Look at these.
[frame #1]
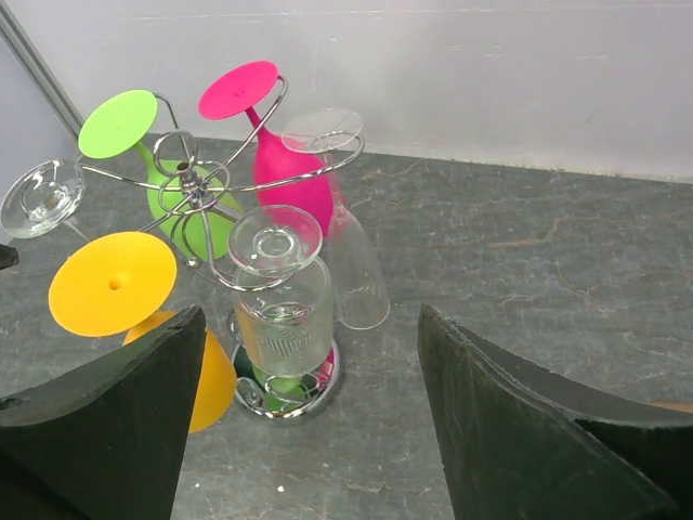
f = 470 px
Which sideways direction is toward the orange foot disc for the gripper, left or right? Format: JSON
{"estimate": "left"}
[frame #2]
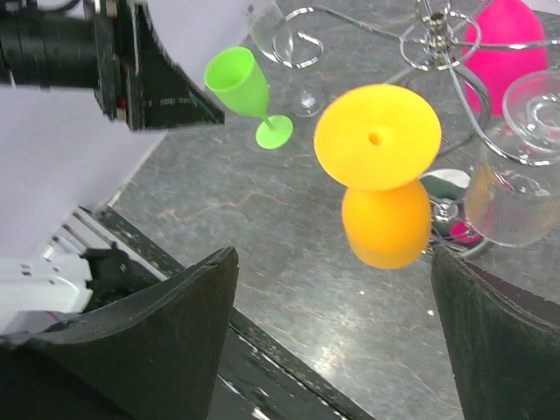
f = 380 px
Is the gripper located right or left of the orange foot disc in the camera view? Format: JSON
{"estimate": "left"}
